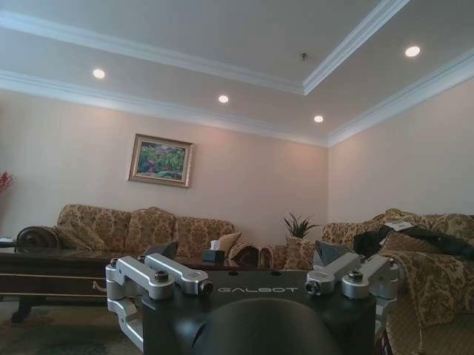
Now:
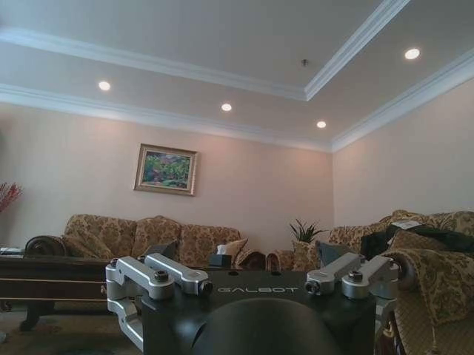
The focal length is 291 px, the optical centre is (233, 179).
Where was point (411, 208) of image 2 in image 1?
[405, 207]
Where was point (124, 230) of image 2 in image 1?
[117, 221]
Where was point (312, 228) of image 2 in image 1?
[305, 222]
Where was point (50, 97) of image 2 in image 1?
[43, 83]
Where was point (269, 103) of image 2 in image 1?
[267, 96]
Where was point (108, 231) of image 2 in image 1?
[101, 221]
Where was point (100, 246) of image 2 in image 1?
[93, 237]
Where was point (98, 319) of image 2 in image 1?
[91, 311]
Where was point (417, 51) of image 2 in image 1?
[417, 49]
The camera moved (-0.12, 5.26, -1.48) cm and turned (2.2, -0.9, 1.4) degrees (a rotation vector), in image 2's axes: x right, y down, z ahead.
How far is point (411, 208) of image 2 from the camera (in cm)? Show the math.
In image 1: (405, 207)
Lens distortion: small
Corrected for the turn = (405, 207) rotated by (-2.2, 0.9, -1.4) degrees = (413, 214)
Disparity in y = 214 - 208 = 6 px, too small to triangulate
Depth by eye ≈ 307.4 cm
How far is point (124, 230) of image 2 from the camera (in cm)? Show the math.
In image 1: (117, 221)
Lens distortion: small
Corrected for the turn = (117, 221) rotated by (-2.2, 0.9, -1.4) degrees = (123, 235)
Disparity in y = 235 - 230 = 5 px, too small to triangulate
Depth by eye ≈ 332.5 cm
